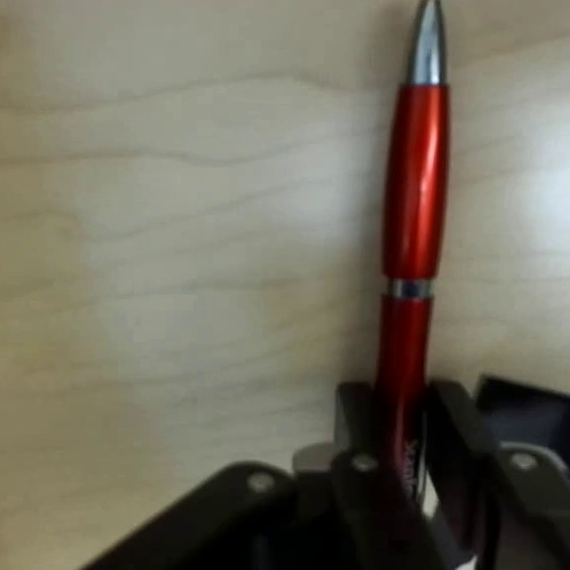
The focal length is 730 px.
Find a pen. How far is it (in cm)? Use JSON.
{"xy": [421, 113], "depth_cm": 14.2}
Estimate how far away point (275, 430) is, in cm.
18.4
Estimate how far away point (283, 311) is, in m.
0.172
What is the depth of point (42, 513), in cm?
20.2
